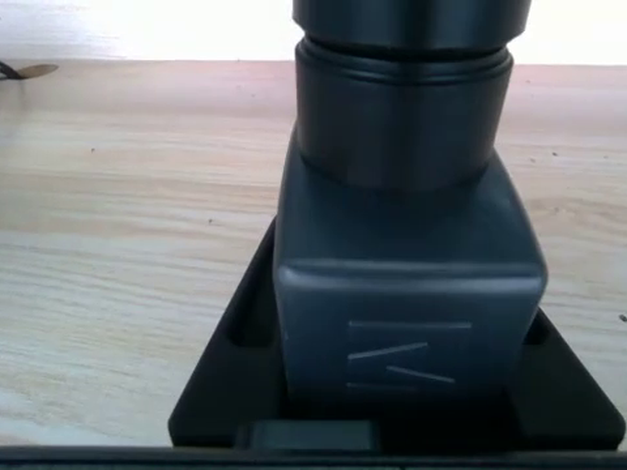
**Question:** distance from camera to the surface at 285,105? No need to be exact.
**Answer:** Roughly 35 cm from the viewpoint.

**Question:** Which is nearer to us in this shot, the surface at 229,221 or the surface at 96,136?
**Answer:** Pretty sure it's the surface at 229,221.

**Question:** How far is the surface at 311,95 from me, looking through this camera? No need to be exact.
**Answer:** The camera is 7 cm from the surface at 311,95.

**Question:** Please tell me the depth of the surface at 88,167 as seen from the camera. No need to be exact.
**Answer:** 31 cm from the camera.

